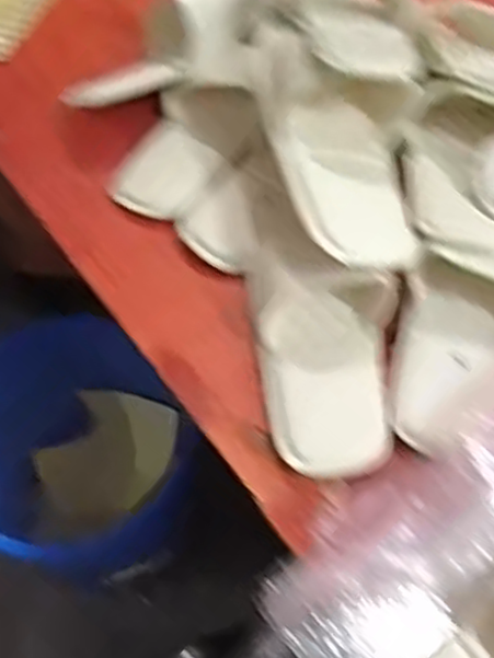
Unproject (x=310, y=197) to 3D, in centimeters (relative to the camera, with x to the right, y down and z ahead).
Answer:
(4.6, -9.4, 56.6)

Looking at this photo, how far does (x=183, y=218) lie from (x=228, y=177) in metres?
0.055

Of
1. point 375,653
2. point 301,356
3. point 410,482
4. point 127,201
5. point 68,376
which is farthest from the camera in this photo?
point 68,376

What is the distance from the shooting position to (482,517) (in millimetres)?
481

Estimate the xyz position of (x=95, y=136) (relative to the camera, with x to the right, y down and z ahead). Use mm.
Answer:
(-138, -175, 721)

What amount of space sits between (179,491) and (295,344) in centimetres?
38.8

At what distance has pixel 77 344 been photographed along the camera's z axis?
3.212 ft

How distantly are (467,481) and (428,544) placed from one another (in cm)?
4.9

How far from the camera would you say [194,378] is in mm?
581

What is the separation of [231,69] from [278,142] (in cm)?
14.8

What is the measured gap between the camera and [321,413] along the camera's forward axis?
1.785 ft

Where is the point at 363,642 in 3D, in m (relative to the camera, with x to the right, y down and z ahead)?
(0.070, 0.188, 0.448)

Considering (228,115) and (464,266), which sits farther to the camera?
(228,115)

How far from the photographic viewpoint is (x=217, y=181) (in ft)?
2.196

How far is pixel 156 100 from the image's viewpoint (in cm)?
72.1

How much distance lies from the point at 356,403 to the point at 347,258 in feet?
0.334

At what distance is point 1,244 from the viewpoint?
1.423m

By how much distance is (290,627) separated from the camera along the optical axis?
448mm

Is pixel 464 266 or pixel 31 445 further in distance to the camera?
pixel 31 445

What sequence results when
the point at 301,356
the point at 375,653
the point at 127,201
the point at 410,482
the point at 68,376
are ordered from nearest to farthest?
the point at 375,653 < the point at 410,482 < the point at 301,356 < the point at 127,201 < the point at 68,376

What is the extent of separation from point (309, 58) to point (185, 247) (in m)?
0.174

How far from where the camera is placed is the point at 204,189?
0.664 metres

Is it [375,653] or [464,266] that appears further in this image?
[464,266]
